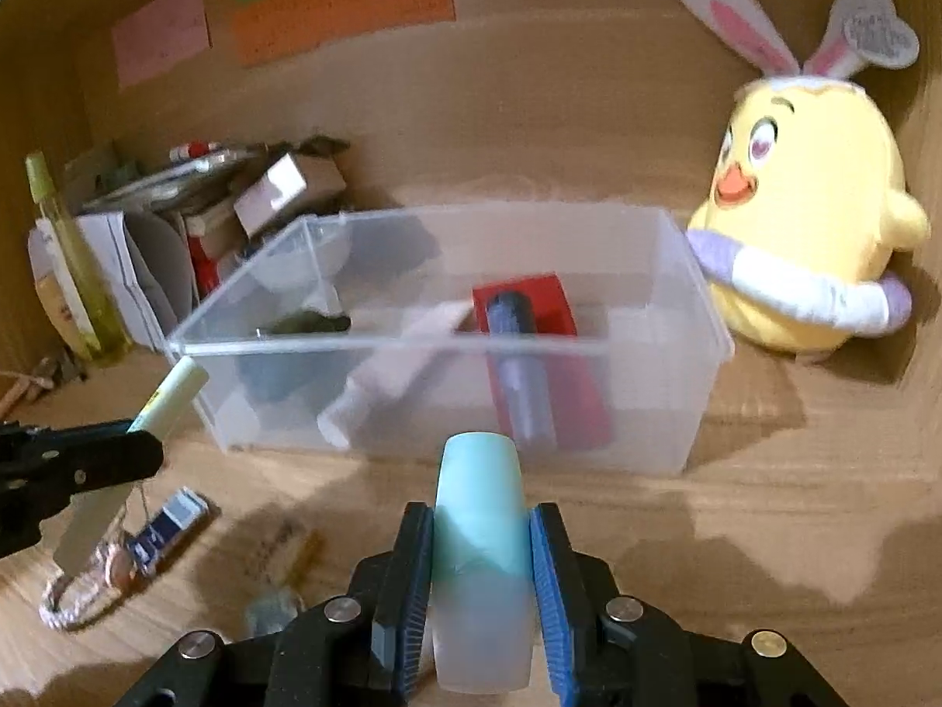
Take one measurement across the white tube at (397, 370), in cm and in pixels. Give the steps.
Physical span ~ 2.0 cm
Edge pixels: (377, 350), (411, 384)
Span in pixels = sqrt((411 - 377)**2 + (384 - 350)**2) = 48 px
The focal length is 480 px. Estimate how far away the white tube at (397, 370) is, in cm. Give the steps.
Depth = focal length * physical span / span in pixels = 480 * 2.0 / 48 = 20.0 cm
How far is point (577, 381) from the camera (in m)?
0.179
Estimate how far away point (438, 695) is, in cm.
14.6
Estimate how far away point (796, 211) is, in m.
0.191
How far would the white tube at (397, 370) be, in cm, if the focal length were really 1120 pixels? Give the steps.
Depth = focal length * physical span / span in pixels = 1120 * 2.0 / 48 = 46.7 cm
